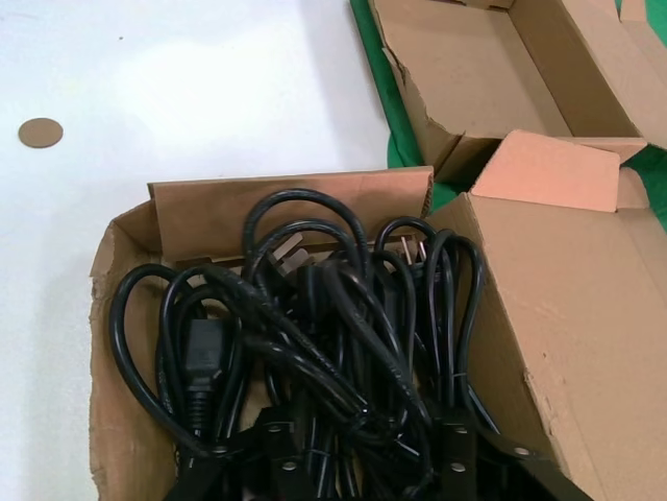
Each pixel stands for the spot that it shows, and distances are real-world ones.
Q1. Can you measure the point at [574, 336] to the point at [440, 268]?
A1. Around 111 mm.

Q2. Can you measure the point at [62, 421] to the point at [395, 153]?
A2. Around 289 mm.

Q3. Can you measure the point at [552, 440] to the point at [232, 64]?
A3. Around 359 mm.

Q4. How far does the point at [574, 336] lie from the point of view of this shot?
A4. Around 276 mm.

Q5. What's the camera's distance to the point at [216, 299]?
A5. Around 224 mm.

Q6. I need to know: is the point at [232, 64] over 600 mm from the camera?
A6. No.

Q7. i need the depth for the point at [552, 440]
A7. Around 229 mm.

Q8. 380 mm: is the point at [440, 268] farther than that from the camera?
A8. No.

